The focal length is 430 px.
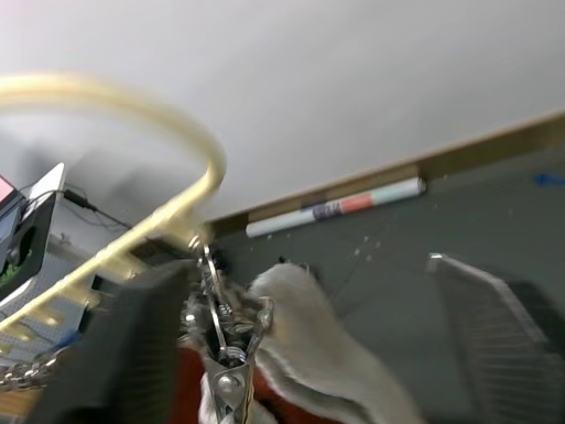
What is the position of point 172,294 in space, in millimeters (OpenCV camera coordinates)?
(-24, 18, 94)

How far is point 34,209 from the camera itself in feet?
3.588

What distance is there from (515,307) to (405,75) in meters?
0.930

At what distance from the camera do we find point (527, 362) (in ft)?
0.230

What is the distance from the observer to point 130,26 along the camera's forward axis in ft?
2.890

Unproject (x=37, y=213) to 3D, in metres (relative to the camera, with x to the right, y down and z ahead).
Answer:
(-0.619, 0.003, 1.070)

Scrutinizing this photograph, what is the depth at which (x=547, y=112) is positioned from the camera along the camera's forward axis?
3.206ft

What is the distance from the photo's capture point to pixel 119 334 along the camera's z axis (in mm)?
73

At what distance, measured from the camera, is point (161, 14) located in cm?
85.4

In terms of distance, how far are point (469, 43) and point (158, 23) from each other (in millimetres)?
622

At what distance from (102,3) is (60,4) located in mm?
90

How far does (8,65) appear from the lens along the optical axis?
989 millimetres

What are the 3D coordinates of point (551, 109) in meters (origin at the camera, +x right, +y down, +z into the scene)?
(0.604, -0.230, 0.970)

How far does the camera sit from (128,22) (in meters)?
0.874

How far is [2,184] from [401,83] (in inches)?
41.64

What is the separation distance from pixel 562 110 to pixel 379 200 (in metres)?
0.487

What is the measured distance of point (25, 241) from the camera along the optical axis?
1.022m

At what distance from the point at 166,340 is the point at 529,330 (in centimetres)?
6.6
